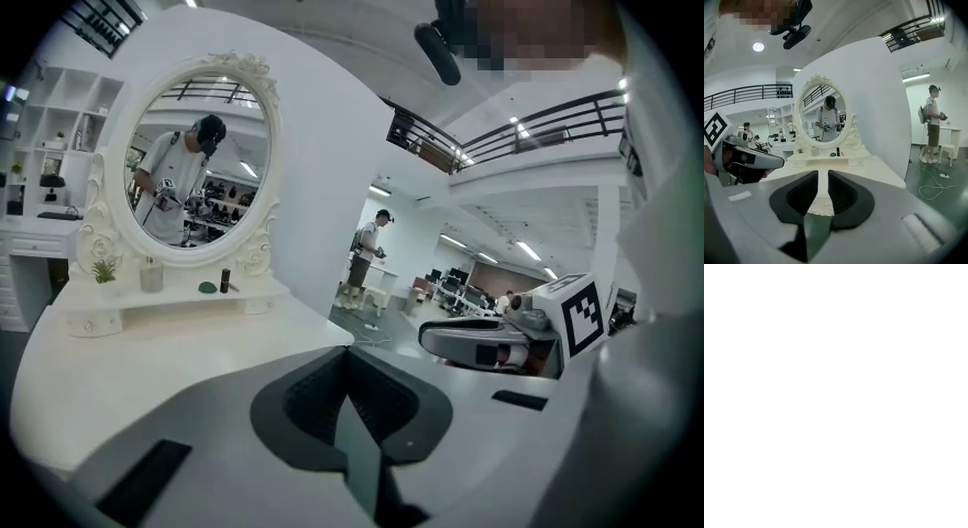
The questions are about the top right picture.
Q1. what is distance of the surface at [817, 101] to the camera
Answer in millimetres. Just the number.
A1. 731

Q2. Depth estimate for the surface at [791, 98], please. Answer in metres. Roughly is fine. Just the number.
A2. 3.36

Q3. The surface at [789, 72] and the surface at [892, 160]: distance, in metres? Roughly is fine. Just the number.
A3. 5.73

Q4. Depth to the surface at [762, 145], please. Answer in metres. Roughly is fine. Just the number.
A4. 2.52

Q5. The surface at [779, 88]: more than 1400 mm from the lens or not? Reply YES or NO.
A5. YES

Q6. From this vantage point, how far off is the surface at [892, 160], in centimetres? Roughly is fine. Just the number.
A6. 70

